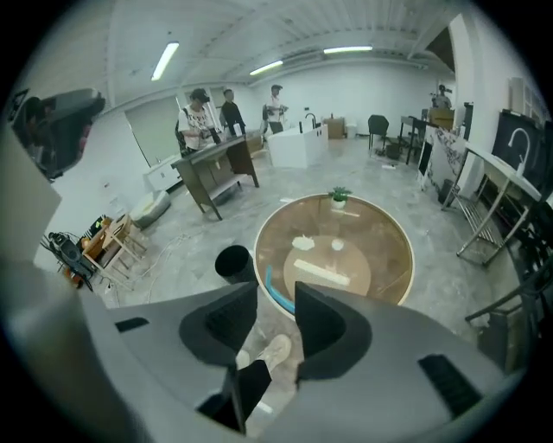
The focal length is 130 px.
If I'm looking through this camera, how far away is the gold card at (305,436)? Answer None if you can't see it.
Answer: None
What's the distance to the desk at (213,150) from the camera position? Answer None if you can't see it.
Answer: It's 110.2 cm away.
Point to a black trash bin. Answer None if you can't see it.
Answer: (232,262)
